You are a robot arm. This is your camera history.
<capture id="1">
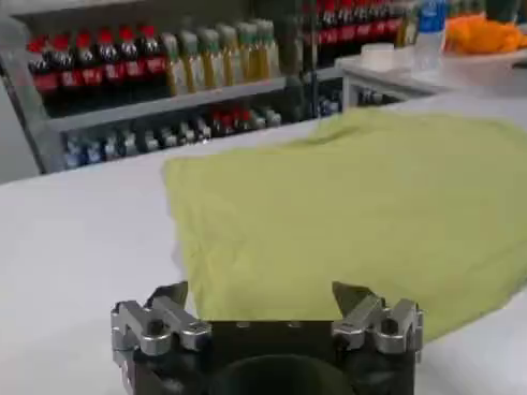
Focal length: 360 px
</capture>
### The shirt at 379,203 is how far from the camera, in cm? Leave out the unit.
41

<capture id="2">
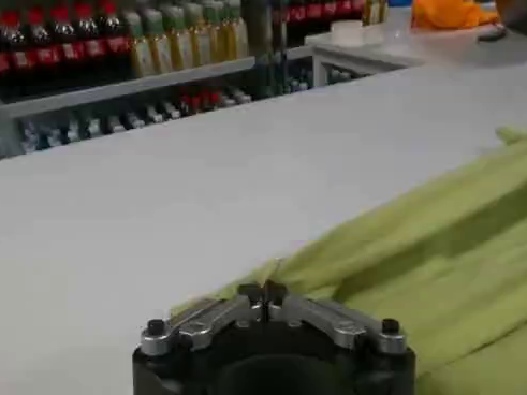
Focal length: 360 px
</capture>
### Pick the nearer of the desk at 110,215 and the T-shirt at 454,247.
T-shirt

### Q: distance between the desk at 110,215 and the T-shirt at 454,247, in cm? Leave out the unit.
32

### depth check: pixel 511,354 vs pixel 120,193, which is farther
pixel 120,193

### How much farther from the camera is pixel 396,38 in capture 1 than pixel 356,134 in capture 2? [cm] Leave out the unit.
104

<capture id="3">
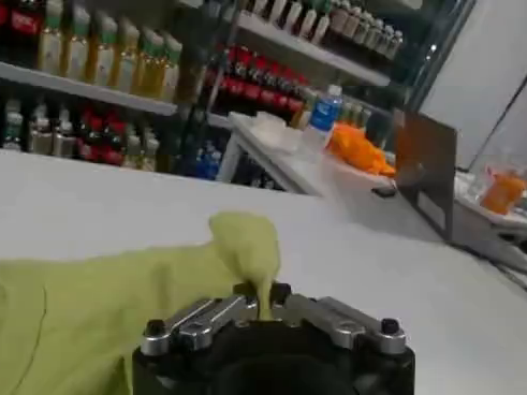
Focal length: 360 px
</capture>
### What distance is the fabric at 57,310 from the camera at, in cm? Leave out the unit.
24

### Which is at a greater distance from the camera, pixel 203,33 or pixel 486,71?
pixel 486,71

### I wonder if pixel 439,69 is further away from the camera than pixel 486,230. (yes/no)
Yes.

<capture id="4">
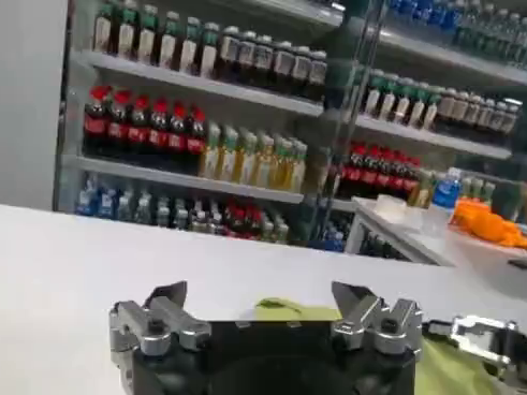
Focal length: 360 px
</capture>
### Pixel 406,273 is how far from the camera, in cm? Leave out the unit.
73

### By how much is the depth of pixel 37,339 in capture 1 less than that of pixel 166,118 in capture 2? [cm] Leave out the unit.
106

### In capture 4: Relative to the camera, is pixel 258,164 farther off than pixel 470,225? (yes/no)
Yes.

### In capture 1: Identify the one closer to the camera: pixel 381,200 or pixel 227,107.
pixel 381,200

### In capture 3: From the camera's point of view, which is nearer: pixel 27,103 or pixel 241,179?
pixel 27,103

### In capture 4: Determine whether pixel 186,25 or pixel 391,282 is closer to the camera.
pixel 391,282

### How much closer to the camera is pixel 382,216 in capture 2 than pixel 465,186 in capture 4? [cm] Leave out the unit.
143

